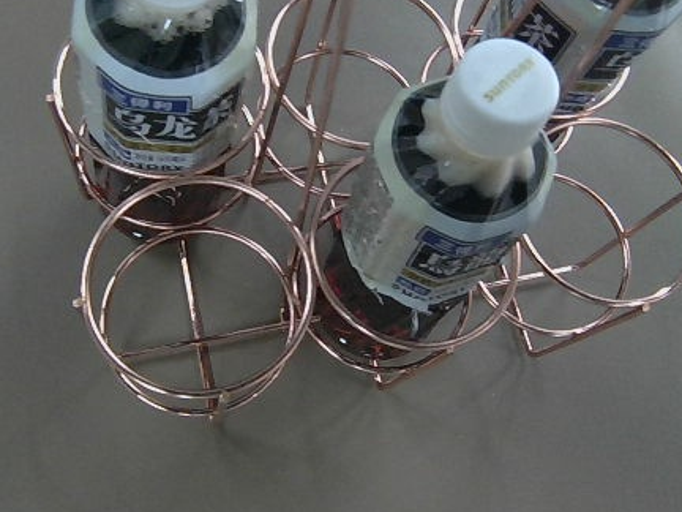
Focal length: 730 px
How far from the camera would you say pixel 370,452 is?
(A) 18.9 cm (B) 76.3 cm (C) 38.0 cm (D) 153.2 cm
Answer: (C) 38.0 cm
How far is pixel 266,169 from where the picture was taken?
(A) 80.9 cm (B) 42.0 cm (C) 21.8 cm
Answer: (B) 42.0 cm
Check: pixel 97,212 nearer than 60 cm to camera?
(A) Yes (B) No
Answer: (A) Yes
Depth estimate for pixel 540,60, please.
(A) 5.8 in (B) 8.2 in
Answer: (B) 8.2 in
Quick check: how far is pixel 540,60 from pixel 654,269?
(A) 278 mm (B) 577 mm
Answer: (A) 278 mm
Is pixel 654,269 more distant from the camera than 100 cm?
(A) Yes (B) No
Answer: (B) No
